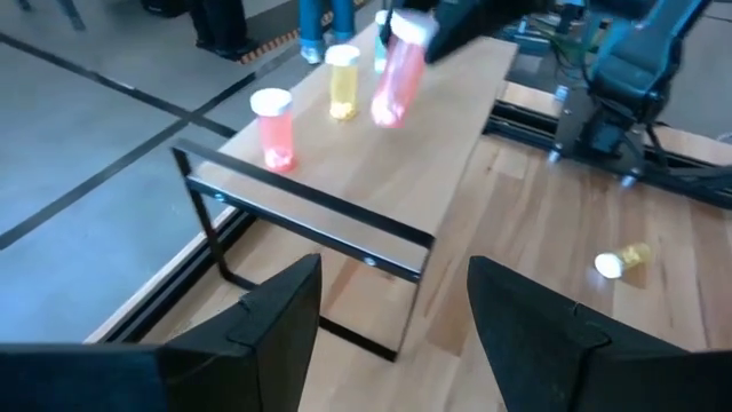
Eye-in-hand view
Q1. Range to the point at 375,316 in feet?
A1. Approx. 1.2 feet.

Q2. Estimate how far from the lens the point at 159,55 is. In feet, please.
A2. Approx. 7.8 feet.

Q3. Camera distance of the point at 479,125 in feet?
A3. Approx. 1.2 feet.

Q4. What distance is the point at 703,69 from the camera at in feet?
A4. Approx. 7.7 feet.

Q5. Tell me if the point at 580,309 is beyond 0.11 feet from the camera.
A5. Yes.

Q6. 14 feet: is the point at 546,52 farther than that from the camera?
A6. No.

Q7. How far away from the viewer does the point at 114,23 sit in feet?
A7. Approx. 8.6 feet.

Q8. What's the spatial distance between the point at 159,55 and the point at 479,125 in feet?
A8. Approx. 8.7 feet.

